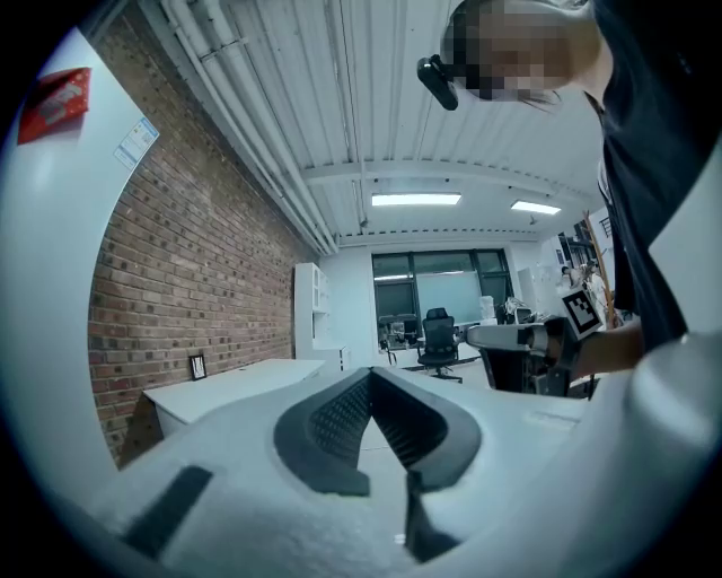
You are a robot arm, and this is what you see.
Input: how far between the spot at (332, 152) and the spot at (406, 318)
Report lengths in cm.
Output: 328.6 cm or so.
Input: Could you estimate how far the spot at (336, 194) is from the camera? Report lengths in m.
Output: Around 2.406 m.
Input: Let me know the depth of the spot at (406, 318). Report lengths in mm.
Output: It's 3678 mm away.
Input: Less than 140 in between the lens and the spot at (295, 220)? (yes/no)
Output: yes
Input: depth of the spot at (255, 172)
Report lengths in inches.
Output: Roughly 54.6 in.
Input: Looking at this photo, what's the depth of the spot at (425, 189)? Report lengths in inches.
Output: Estimated at 92.7 in.
